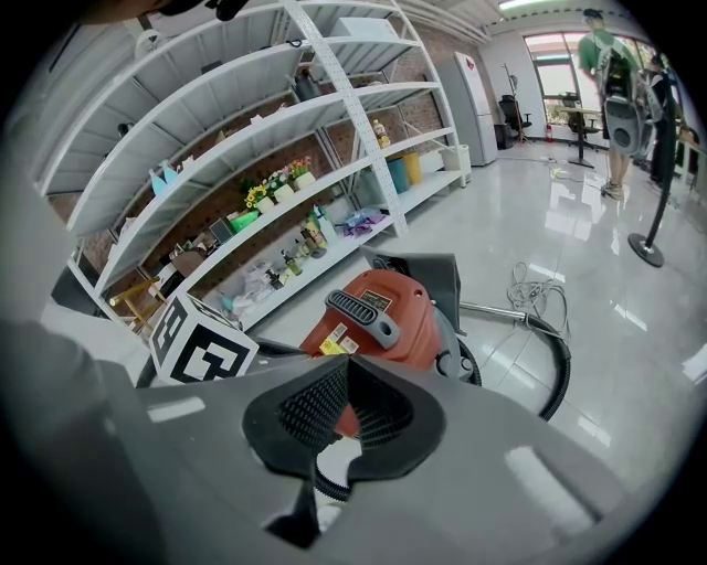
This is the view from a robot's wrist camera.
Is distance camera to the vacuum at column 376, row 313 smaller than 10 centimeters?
nope
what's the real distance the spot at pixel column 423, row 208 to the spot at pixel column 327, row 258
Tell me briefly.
About 100.4 centimeters, straight-line.
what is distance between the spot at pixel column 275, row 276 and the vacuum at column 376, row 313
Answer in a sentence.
I get 90.2 centimeters.
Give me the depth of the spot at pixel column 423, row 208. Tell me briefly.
Around 136.5 centimeters.
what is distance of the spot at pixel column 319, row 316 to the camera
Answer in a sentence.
Its depth is about 92.8 centimeters.
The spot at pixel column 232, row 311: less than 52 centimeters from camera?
nope
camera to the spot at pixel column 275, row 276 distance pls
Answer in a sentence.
The depth is 95.5 centimeters.
